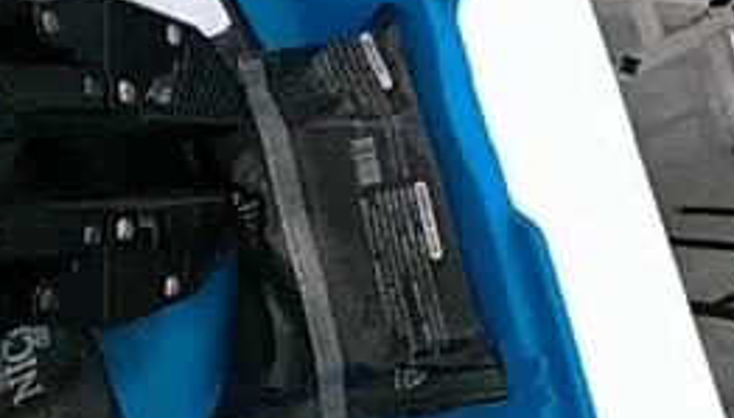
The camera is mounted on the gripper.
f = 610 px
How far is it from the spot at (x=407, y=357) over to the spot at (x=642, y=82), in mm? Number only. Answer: 1749
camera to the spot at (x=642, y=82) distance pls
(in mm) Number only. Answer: 1684
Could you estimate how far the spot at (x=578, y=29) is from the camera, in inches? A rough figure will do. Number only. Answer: 14
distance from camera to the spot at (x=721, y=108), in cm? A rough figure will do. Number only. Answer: 187
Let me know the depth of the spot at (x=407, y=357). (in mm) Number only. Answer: 184
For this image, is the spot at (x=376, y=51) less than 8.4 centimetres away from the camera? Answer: No.
